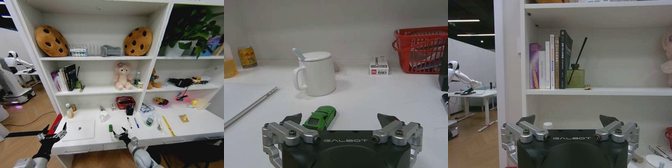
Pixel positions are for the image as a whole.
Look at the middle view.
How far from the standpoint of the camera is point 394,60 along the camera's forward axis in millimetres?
621

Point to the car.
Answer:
(320, 118)

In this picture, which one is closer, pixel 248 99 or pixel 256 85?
pixel 248 99

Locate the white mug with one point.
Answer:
(317, 74)

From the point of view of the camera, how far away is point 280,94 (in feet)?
1.42

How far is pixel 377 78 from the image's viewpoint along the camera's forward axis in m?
0.48

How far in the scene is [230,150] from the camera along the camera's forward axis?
25.7cm

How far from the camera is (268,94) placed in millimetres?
425

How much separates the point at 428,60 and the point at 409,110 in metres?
0.21

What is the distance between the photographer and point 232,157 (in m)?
0.24

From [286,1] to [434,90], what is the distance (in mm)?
650

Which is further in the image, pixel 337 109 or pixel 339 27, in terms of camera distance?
pixel 339 27

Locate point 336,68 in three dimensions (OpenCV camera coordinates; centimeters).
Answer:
(0.0, -5.5, 55.7)

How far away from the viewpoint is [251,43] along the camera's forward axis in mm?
813

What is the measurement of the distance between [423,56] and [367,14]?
27.3 cm

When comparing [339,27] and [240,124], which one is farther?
[339,27]

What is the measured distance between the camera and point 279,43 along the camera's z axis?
0.77 meters

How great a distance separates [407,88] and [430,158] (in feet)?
0.70

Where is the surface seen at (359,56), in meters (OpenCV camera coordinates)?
(0.096, -0.119, 0.679)
